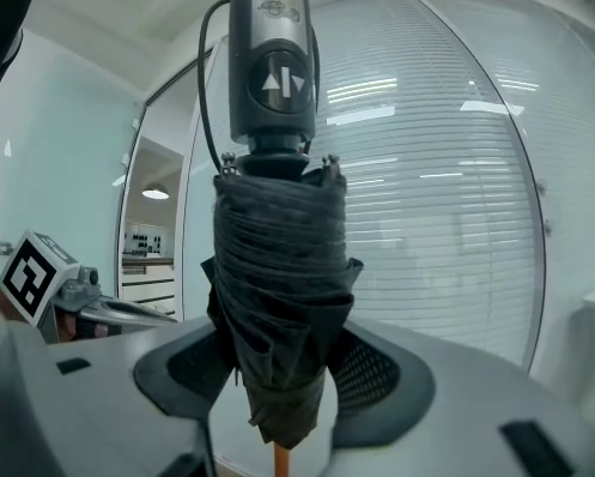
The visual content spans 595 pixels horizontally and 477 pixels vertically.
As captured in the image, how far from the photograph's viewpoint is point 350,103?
422 millimetres

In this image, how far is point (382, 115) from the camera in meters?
0.391

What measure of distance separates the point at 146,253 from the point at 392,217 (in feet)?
14.315

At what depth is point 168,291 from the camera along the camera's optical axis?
264.2cm

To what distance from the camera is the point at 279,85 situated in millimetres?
68

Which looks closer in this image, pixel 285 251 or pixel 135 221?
pixel 285 251

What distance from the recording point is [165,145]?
5.002 ft

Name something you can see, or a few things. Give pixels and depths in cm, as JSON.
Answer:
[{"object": "umbrella", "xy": [277, 287], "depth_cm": 6.8}]

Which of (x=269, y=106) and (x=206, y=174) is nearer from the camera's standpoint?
(x=269, y=106)

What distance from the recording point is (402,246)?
1.207 feet

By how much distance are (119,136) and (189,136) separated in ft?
3.324

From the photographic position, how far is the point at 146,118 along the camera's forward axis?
106.3 cm

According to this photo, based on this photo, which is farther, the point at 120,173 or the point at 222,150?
the point at 120,173

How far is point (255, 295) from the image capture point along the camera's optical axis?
2.74 inches

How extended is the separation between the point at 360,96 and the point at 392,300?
52.6 centimetres

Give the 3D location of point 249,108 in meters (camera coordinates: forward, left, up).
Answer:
(0.070, 0.021, 0.060)

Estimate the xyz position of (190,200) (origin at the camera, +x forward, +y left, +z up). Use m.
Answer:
(0.600, 0.398, 0.140)

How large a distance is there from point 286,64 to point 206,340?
0.456 feet
